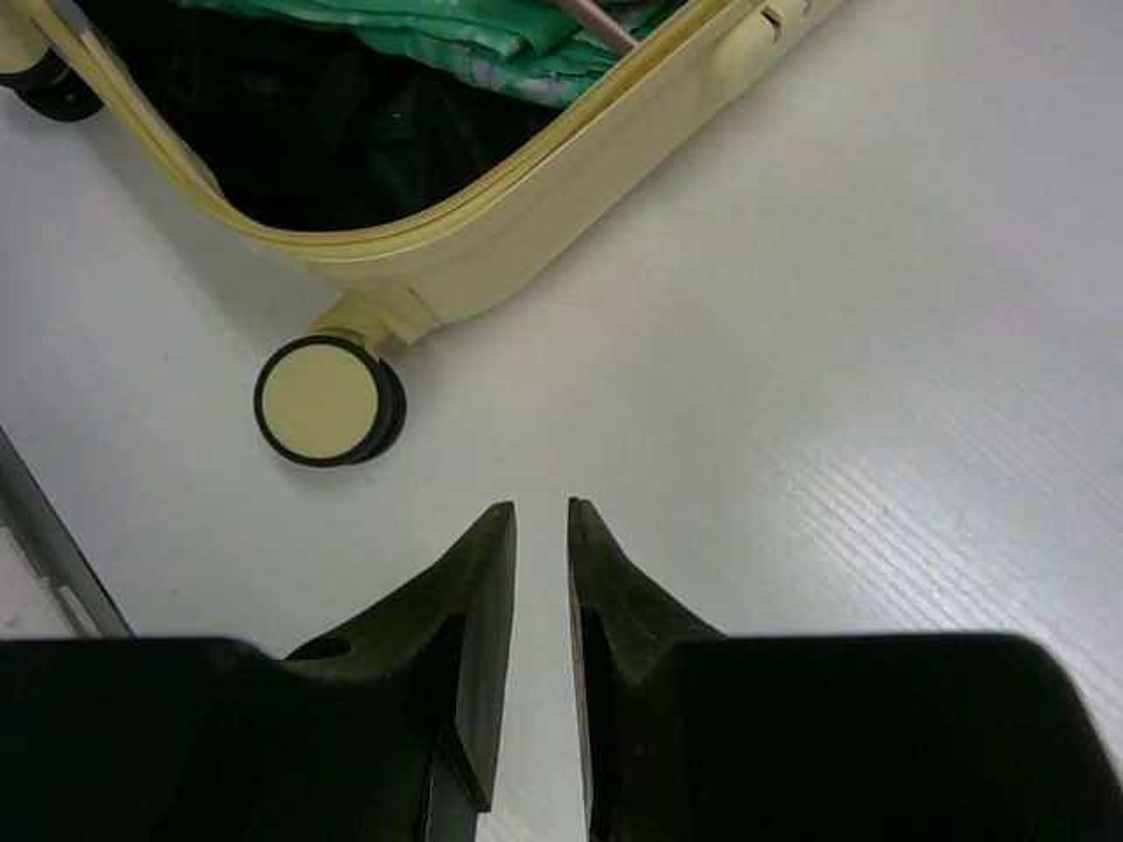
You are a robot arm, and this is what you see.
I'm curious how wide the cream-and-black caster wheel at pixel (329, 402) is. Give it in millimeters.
66 mm, roughly.

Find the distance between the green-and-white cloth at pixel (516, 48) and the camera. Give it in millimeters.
Maybe 304 mm.

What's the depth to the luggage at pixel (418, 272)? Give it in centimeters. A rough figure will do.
Approximately 24 cm.

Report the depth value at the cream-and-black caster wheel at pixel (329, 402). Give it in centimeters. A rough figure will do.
28 cm.

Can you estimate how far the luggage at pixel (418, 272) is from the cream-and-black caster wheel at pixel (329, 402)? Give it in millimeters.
Straight line: 71 mm.

